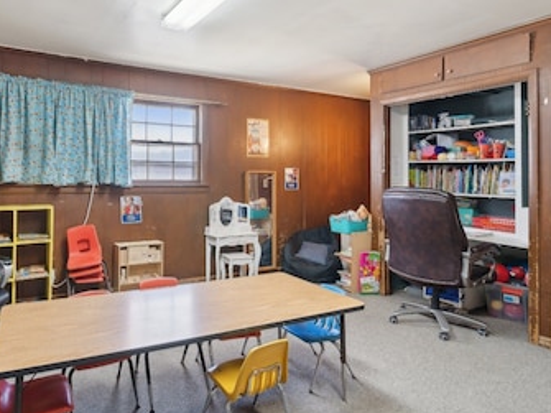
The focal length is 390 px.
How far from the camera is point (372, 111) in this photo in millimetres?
4626

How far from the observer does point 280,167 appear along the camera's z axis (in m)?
5.34

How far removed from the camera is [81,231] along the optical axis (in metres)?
3.64

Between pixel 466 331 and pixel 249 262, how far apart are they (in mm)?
2041

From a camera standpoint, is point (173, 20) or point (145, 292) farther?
point (173, 20)

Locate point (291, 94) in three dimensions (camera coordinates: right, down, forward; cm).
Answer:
(15, -154, 540)

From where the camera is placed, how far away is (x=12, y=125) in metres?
3.14

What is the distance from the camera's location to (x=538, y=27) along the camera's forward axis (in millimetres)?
3431

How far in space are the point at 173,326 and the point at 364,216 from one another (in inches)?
133

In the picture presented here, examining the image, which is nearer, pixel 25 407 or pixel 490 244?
pixel 25 407

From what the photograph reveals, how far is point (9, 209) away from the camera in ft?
10.4

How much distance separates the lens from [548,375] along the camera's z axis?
119 inches

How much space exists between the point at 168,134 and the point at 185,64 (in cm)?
82

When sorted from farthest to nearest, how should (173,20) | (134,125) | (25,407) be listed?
(134,125)
(173,20)
(25,407)

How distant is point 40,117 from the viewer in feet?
11.0

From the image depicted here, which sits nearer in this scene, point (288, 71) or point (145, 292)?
point (145, 292)

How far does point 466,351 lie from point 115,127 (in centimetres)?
356

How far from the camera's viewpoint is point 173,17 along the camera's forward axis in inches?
107

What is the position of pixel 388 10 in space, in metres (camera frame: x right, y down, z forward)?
(0.77, -1.44, 3.01)

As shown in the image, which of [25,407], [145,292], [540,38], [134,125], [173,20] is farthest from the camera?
[134,125]

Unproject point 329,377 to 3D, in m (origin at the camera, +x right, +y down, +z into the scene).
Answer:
(0.29, 1.06, 2.69)

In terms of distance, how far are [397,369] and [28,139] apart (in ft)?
11.6

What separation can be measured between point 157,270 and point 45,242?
1197 mm
